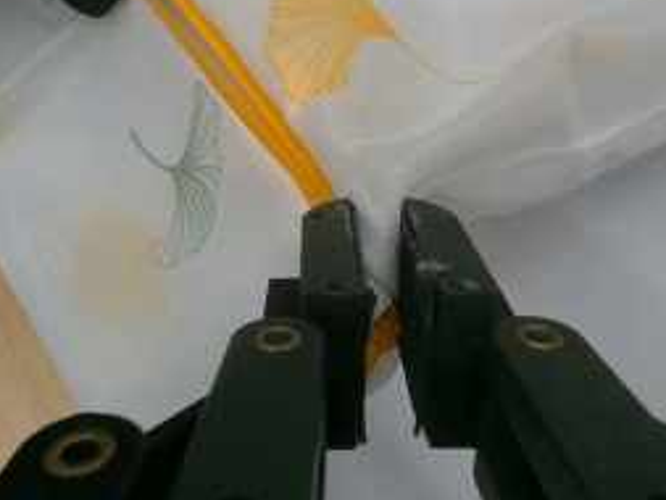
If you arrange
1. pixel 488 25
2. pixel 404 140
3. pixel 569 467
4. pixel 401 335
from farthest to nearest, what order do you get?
1. pixel 488 25
2. pixel 404 140
3. pixel 401 335
4. pixel 569 467

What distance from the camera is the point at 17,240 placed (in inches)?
8.46

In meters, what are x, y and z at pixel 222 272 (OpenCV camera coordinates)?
(-0.033, 0.007, 0.175)

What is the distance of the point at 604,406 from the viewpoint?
0.191 feet

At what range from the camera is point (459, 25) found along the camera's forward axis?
189 mm

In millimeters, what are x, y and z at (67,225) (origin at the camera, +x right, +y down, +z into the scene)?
(-97, -9, 209)

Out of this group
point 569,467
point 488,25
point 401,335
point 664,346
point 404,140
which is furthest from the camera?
point 488,25

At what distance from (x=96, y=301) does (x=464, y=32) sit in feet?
0.499

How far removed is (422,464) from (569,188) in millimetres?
83

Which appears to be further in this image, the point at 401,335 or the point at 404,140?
the point at 404,140

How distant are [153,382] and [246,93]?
0.091 meters

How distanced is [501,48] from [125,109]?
0.133 meters

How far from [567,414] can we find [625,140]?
118mm

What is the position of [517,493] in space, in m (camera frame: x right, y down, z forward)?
(0.021, 0.028, 0.067)

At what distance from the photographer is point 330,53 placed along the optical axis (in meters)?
0.140

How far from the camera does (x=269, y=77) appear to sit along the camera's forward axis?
14.3 cm

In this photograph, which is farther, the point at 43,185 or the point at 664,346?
the point at 43,185

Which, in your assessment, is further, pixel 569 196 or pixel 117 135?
pixel 117 135

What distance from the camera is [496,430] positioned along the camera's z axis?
0.236 ft

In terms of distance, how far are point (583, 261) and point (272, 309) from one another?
10.8 centimetres

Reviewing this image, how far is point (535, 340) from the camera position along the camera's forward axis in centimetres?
7.0

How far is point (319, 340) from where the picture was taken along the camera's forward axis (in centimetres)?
7.1

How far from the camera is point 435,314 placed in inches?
3.02
